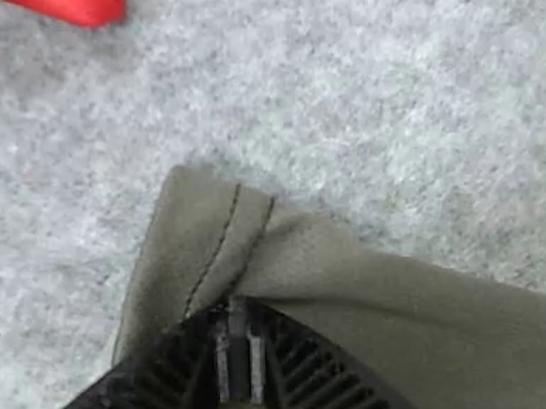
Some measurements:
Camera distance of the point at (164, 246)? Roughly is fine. Roughly 5 in
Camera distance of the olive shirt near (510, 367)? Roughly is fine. Roughly 5 in
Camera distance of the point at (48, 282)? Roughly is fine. Roughly 5 in
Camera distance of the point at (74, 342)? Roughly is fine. Roughly 5 in
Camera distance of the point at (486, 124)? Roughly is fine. Roughly 5 in
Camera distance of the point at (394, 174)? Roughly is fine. Roughly 5 in
